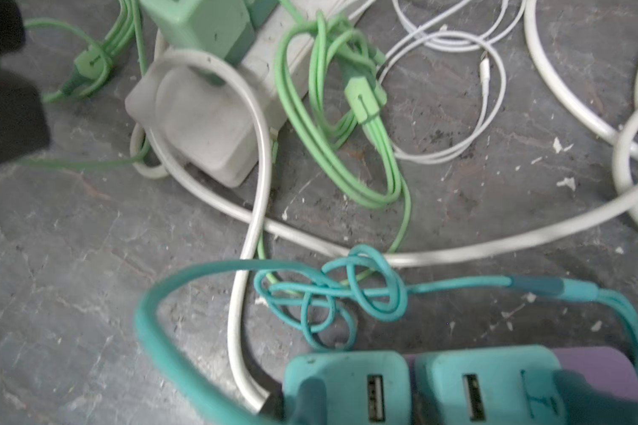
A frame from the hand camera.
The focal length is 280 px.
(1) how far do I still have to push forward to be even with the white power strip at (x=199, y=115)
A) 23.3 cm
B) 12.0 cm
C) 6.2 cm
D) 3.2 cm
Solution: B
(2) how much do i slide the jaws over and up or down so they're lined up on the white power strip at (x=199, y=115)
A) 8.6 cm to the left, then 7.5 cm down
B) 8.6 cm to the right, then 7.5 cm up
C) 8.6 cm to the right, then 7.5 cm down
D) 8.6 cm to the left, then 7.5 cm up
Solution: D
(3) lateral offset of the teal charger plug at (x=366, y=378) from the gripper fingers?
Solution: 0.6 cm to the right
